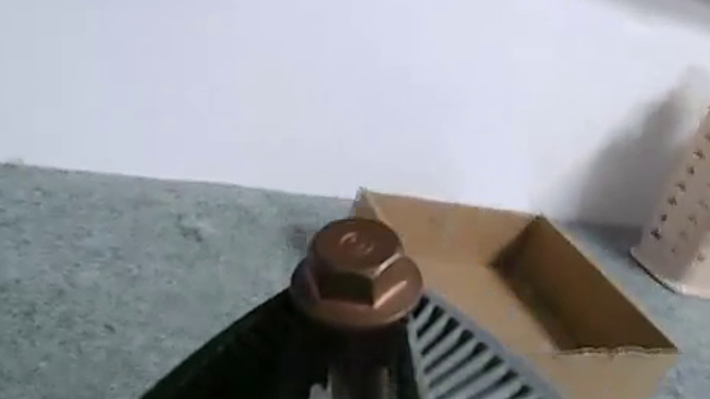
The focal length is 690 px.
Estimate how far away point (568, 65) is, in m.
0.603
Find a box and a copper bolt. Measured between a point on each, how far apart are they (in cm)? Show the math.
Box: at (508, 267), depth ≈ 55.8 cm
Copper bolt: at (358, 283), depth ≈ 11.2 cm
Difference in the image plane ≈ 11.9 cm
Depth difference = 55.8 − 11.2 = 44.6 cm
Total distance = √(difference in the image plane² + depth difference²) = √(11.9² + 44.6²) = 46.2 cm
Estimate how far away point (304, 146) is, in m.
0.542
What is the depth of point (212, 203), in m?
0.498
